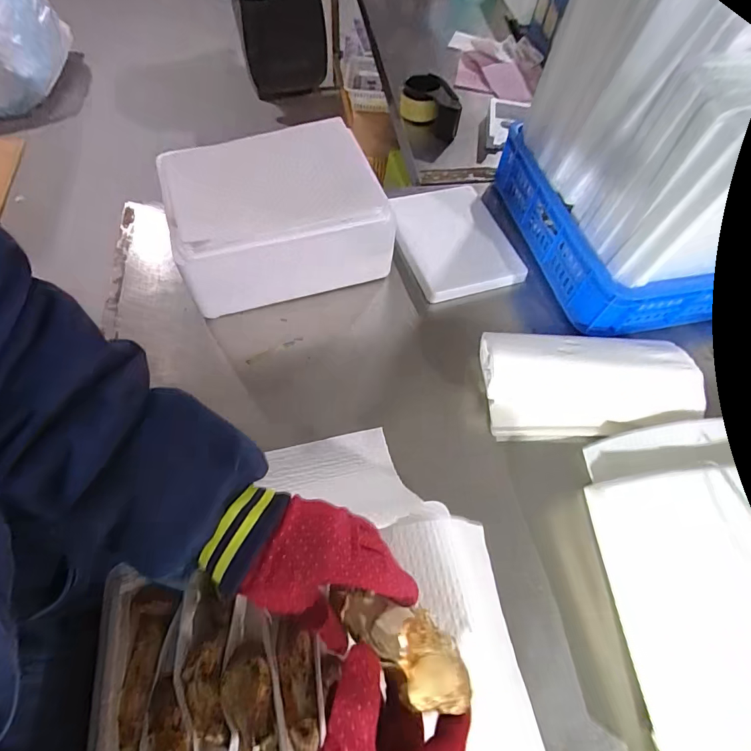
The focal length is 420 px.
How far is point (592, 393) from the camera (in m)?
0.53
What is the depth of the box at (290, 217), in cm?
64.2
